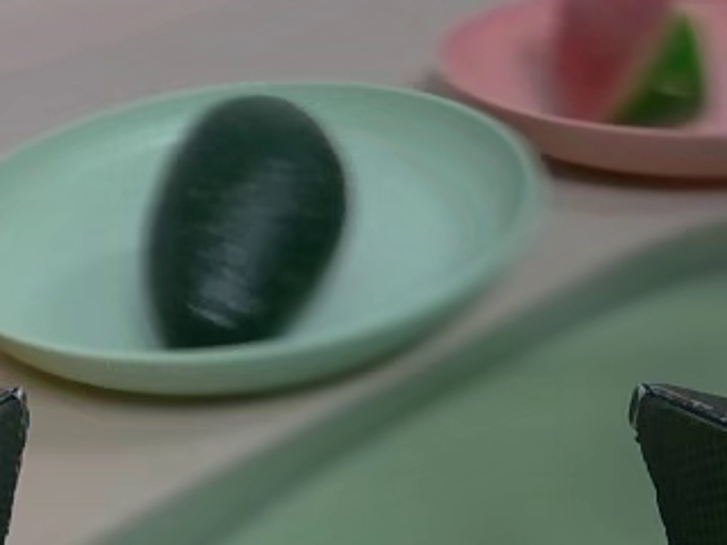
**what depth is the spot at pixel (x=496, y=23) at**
17.6 in

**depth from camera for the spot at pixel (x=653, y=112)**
13.5 in

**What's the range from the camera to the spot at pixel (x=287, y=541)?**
7.5 in

